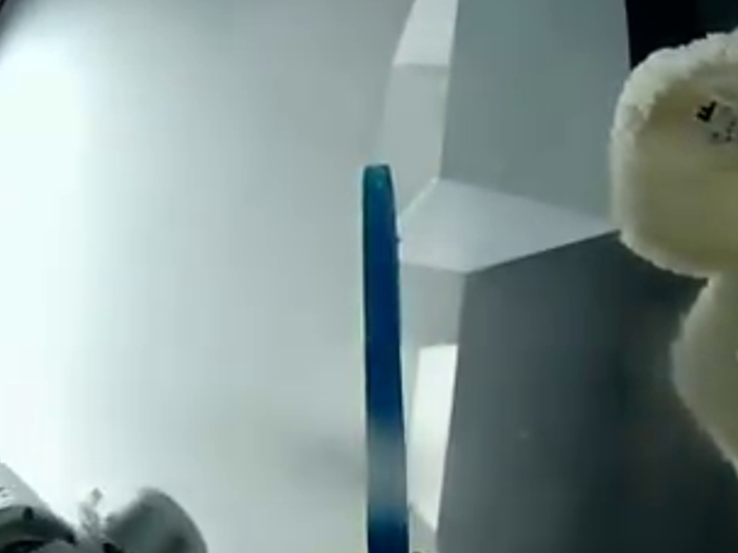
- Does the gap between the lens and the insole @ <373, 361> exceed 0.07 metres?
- yes
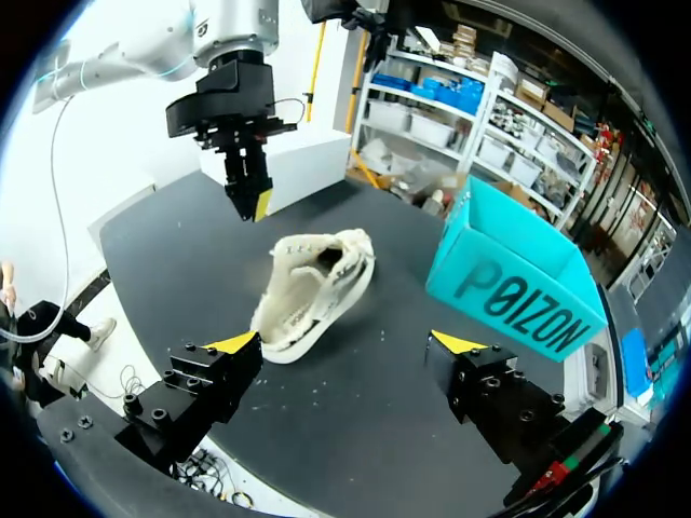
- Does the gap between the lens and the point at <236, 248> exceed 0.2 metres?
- yes
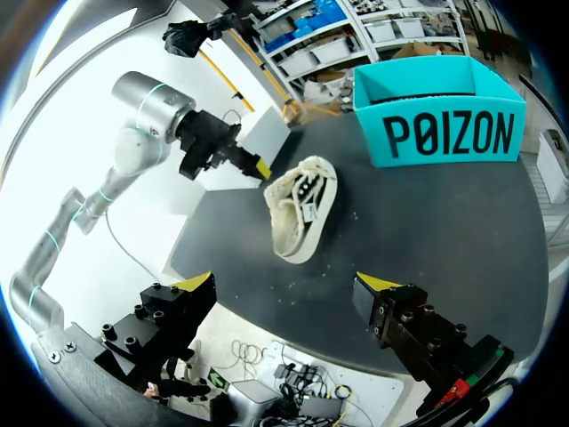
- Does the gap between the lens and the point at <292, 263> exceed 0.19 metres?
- yes
